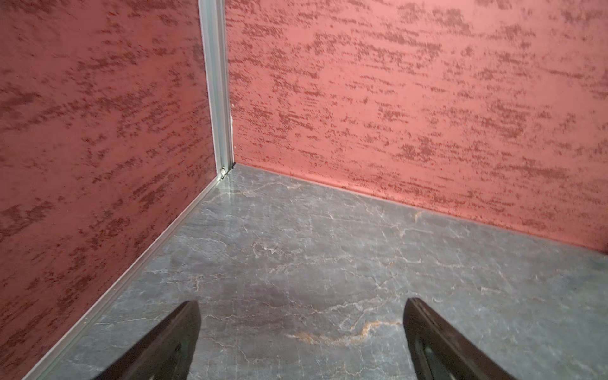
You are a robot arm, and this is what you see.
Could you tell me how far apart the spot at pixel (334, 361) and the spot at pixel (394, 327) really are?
~0.091 metres.
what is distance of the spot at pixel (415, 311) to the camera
~0.087 metres.
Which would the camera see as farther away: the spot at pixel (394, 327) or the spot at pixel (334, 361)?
The spot at pixel (394, 327).
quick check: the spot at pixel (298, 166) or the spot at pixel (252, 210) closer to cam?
The spot at pixel (252, 210).
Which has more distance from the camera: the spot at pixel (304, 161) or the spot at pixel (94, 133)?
The spot at pixel (304, 161).
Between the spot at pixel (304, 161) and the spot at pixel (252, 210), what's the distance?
~0.181 metres.
